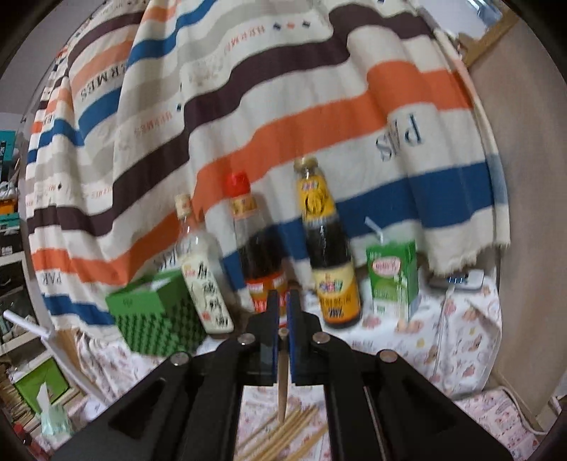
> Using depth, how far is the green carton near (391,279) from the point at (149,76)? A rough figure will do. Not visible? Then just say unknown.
Looks like 23 inches.
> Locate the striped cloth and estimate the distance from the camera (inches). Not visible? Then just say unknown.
(283,106), 10 inches
